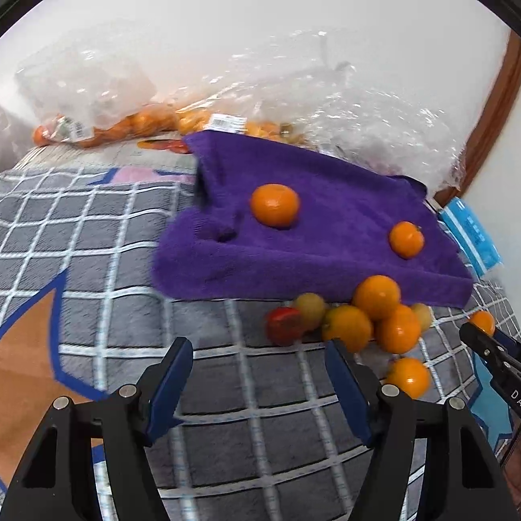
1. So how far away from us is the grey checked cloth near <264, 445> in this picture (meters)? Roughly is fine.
Its depth is about 0.11m.
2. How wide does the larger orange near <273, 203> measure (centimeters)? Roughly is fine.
Somewhere near 4cm.
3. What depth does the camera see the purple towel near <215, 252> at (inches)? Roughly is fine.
Close to 5in.
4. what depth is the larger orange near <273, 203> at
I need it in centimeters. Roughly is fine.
The depth is 20cm.
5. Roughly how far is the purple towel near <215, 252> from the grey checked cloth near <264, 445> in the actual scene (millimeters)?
Around 109mm.
